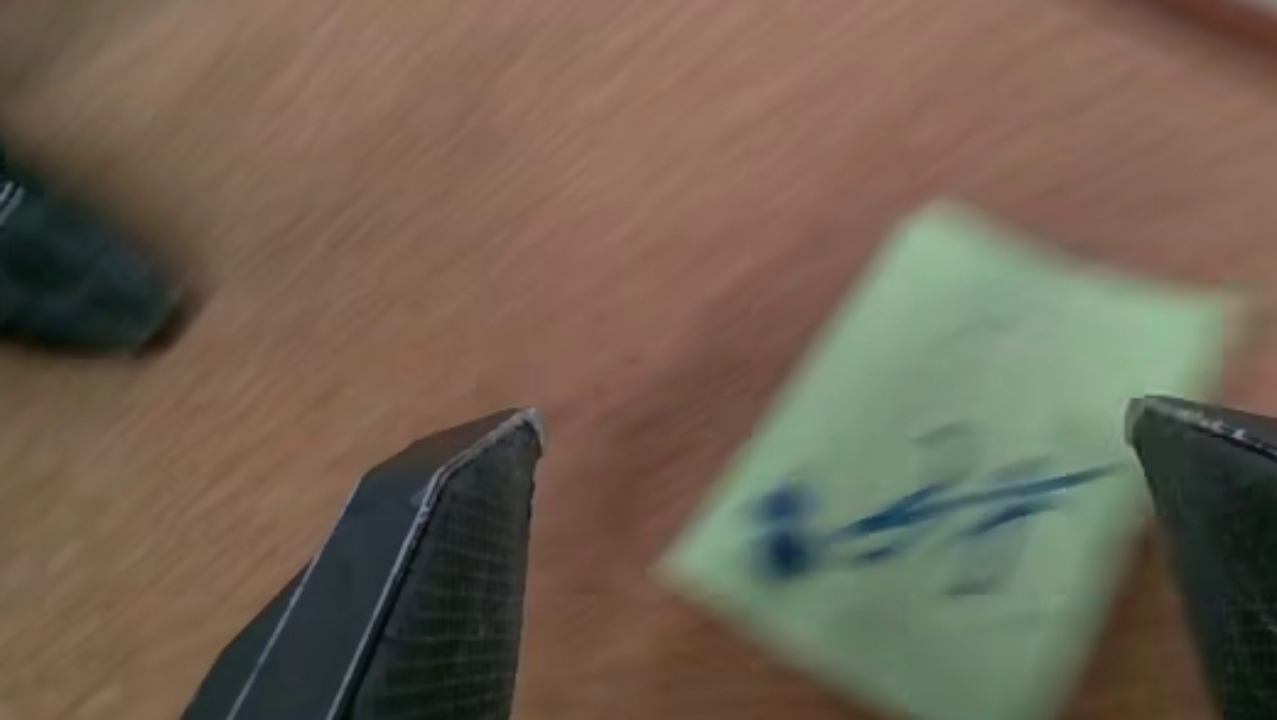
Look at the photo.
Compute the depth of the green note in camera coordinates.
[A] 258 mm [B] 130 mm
B

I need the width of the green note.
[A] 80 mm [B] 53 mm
B

